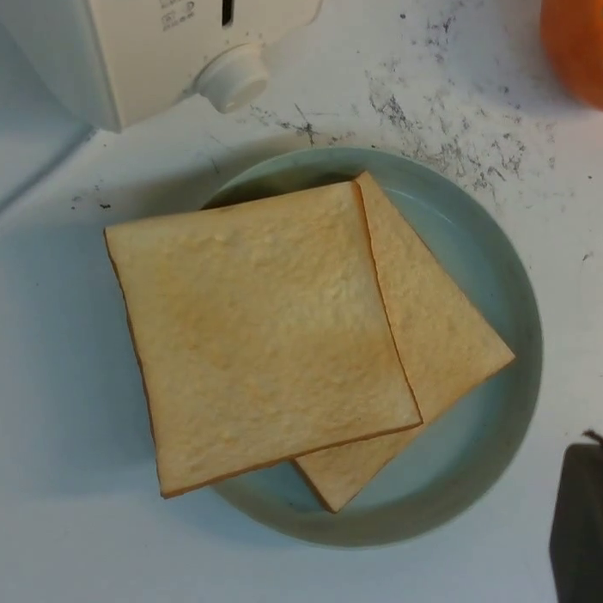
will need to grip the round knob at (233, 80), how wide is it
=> 29 mm.
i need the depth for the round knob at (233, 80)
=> 328 mm.
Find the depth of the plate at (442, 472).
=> 372 mm.
